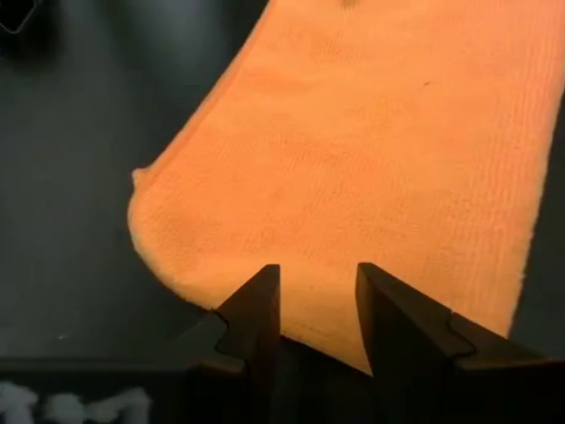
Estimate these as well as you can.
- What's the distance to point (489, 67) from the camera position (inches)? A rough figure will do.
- About 6 inches
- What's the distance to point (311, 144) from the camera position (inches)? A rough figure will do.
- About 6 inches
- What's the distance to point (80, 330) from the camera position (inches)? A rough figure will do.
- About 6 inches
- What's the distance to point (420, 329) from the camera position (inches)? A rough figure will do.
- About 3 inches
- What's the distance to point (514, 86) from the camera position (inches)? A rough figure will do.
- About 6 inches
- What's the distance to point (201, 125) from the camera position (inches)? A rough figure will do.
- About 7 inches
